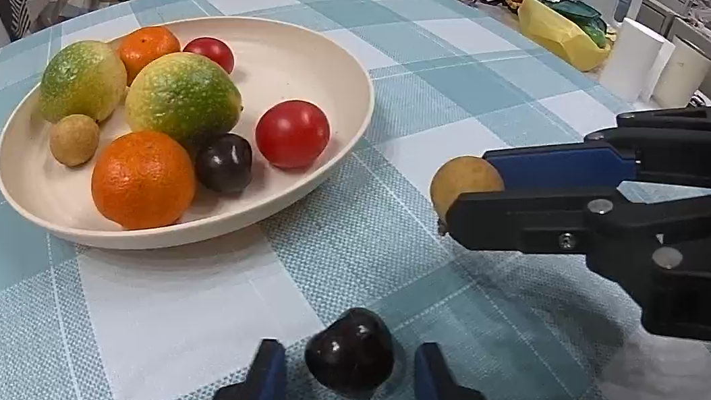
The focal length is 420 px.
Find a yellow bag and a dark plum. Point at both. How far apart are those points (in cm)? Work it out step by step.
Yellow bag: pixel (563, 25), depth ≈ 51.1 cm
Dark plum: pixel (351, 362), depth ≈ 11.3 cm
Gap in the image plane ≈ 49.5 cm
Depth gap = 51.1 - 11.3 = 39.8 cm
Distance = √(gap in the image plane² + depth gap²) = √(49.5² + 39.8²) = 63.5 cm
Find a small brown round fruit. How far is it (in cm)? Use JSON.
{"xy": [463, 183], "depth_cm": 13.3}
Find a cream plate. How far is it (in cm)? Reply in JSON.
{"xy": [334, 59], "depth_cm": 22.4}
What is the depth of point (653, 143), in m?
0.119
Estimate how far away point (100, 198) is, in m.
0.130
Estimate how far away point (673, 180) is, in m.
0.119
